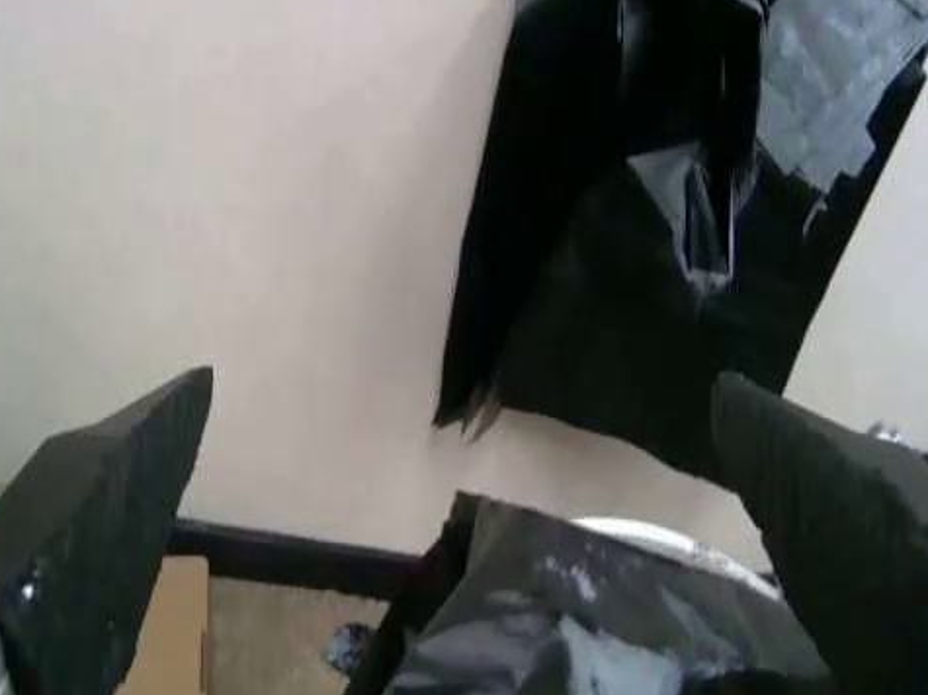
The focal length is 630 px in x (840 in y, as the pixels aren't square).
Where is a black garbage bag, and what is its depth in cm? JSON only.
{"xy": [714, 75], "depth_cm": 37.2}
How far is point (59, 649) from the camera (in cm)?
7.8
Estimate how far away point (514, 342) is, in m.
0.522
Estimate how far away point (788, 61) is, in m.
0.410
